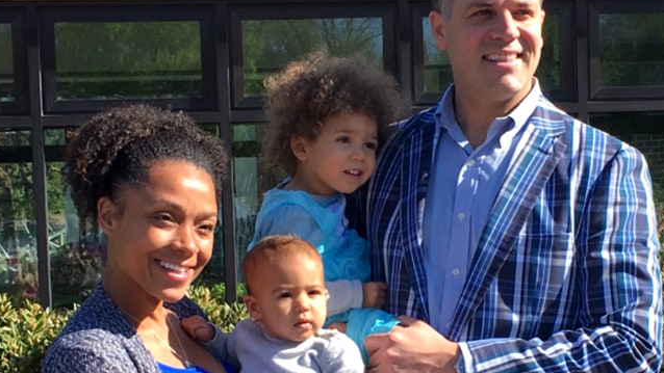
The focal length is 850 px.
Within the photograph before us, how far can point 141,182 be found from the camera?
199 cm

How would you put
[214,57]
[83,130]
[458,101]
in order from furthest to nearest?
1. [214,57]
2. [458,101]
3. [83,130]

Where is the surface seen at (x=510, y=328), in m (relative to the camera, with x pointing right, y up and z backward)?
(0.47, -0.38, -2.25)

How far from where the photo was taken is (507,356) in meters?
2.18

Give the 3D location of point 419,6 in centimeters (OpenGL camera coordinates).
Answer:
(65, 133, -633)

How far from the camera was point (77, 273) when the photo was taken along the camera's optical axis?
20.8 ft

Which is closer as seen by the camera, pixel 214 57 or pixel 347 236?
pixel 347 236

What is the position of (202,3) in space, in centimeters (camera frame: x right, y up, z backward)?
(-94, 133, -619)

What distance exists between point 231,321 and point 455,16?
317cm

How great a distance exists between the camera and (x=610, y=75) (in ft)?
21.5

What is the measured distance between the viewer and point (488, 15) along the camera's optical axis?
7.85ft

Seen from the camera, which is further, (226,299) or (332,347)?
(226,299)

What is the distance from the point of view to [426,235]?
7.96ft

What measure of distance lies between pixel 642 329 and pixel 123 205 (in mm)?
1310

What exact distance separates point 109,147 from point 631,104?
17.5ft

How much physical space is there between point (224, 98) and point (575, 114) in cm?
263

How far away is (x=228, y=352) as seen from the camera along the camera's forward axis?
95.4 inches

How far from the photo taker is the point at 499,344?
219 cm

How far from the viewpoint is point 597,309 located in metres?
2.17

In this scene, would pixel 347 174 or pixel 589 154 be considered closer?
pixel 589 154

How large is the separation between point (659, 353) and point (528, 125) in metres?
0.70

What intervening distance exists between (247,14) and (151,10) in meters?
0.70

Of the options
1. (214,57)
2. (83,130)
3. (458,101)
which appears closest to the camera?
(83,130)
